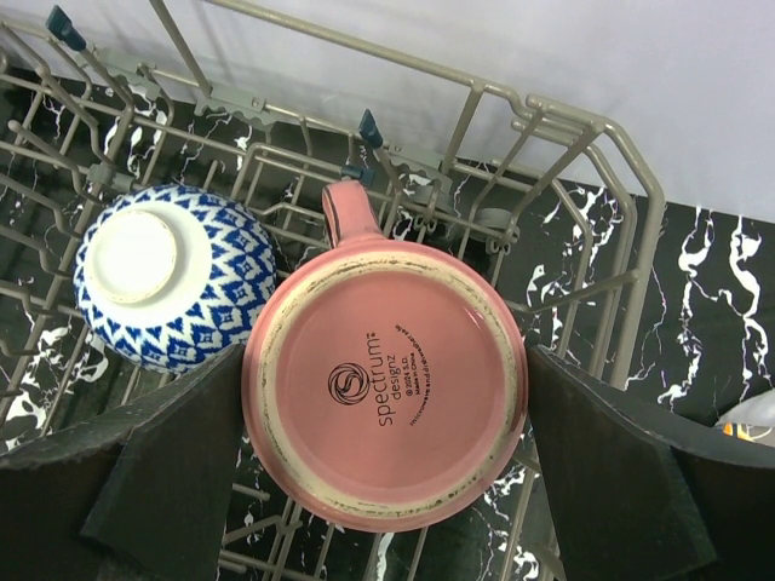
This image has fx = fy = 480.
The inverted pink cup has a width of 8.3 cm.
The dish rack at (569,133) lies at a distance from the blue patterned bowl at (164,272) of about 21.0 cm.
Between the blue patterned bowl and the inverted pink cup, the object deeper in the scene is the blue patterned bowl.
